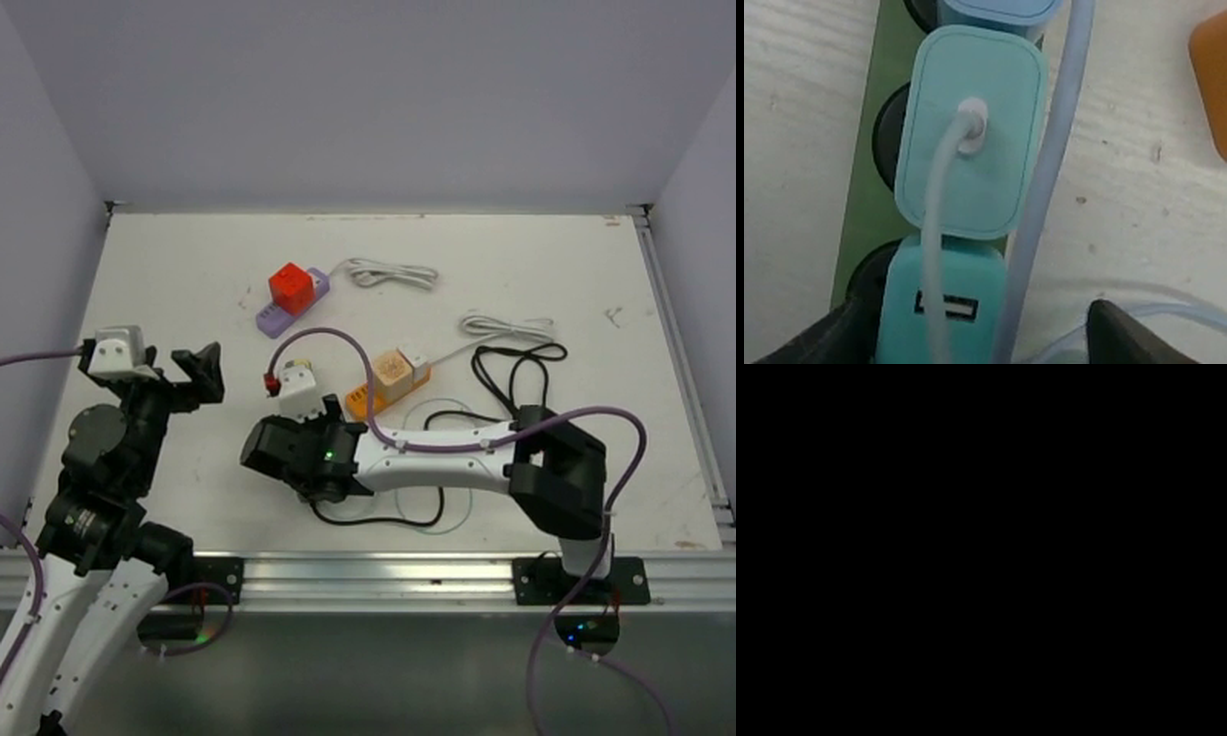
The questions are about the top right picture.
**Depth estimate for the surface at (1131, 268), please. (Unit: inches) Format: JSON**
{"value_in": 8.3}

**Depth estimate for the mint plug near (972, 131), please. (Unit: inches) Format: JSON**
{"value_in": 5.0}

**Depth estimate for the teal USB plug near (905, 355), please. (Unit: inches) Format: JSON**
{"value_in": 5.1}

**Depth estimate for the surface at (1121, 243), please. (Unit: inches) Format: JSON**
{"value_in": 8.2}

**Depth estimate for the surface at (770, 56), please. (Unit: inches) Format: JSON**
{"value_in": 8.0}

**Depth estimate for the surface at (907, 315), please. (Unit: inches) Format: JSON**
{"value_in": 5.1}

